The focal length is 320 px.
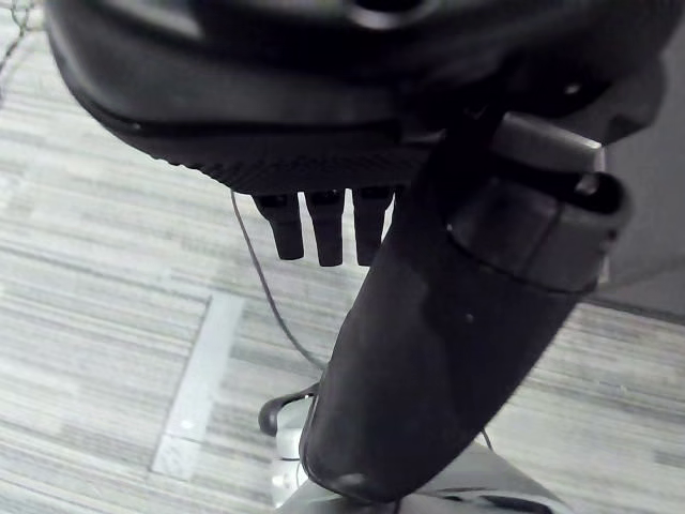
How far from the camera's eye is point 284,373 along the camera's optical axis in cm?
61.2

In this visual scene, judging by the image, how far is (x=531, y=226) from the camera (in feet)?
0.164

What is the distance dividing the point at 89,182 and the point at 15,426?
1.623ft

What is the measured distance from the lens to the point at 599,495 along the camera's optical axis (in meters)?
0.604

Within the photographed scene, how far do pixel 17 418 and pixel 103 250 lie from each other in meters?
0.332

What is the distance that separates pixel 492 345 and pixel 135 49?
7.5cm

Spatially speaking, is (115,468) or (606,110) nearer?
(606,110)

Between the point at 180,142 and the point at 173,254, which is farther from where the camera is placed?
the point at 173,254

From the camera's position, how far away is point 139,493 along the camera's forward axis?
548 millimetres

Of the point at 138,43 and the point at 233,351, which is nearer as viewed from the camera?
the point at 138,43

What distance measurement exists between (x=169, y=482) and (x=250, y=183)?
2.213 feet

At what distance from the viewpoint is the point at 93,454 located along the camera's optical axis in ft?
1.828

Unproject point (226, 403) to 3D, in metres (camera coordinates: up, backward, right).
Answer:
(-0.240, -0.591, -0.239)

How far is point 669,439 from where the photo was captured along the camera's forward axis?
2.104ft

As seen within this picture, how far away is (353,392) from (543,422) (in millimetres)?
709

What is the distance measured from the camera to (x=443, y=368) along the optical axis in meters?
0.065

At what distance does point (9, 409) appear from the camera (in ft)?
1.848

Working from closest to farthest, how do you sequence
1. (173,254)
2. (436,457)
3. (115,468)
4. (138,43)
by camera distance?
1. (138,43)
2. (436,457)
3. (115,468)
4. (173,254)

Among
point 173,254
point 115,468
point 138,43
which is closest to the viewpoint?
point 138,43

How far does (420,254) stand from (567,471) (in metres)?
0.772

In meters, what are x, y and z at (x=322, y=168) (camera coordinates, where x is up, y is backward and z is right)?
(0.024, -0.076, -0.008)

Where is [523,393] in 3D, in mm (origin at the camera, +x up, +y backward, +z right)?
(-241, -640, 328)

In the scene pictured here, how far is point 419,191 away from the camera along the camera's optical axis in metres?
0.061
